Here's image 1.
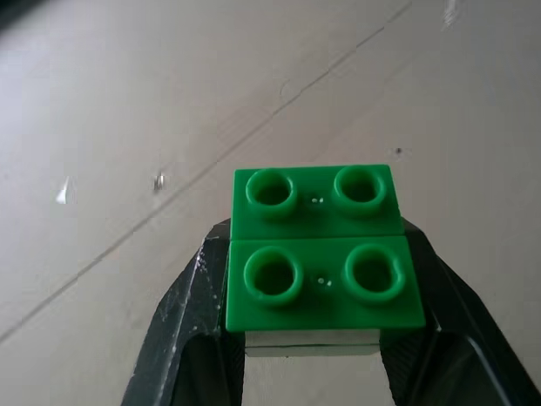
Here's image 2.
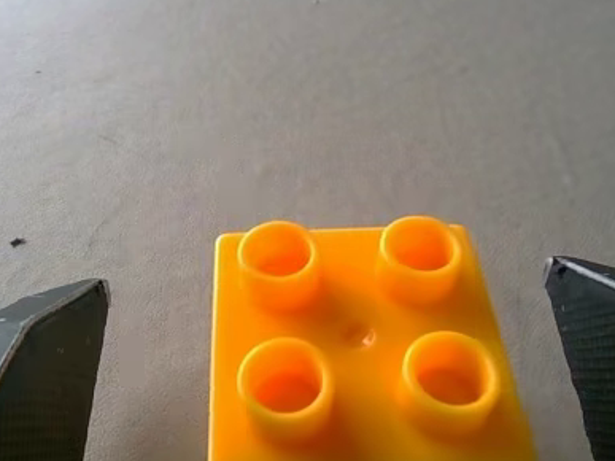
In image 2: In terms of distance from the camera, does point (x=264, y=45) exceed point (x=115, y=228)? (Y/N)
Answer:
Y
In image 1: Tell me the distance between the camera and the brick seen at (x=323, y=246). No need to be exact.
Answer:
about 7 centimeters
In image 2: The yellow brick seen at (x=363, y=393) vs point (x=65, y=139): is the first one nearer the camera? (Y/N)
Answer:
Y
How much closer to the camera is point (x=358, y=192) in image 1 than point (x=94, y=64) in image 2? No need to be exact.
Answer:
10 centimeters
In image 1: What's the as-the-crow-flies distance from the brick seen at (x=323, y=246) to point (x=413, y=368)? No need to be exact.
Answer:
about 3 centimeters
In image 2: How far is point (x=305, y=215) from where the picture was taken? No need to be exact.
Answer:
about 14 centimeters
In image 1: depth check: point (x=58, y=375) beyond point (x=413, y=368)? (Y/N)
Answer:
Y
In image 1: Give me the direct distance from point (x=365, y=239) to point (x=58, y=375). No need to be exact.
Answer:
about 13 centimeters
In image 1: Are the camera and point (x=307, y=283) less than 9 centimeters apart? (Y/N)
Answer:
Y
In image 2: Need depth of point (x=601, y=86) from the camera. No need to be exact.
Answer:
about 17 centimeters
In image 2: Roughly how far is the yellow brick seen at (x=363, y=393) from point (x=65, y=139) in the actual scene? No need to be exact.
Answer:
about 11 centimeters
